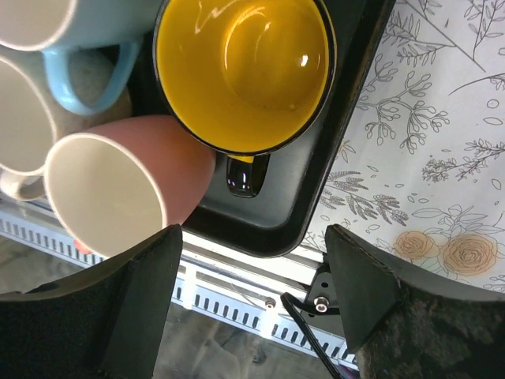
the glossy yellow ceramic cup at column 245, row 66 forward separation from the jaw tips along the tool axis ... 12.8cm
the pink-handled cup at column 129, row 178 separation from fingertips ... 11.9cm
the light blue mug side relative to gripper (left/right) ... Left
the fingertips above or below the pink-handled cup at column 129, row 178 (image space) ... Below
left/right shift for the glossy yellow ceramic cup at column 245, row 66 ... Left: 0.7cm
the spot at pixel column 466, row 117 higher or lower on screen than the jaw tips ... Higher
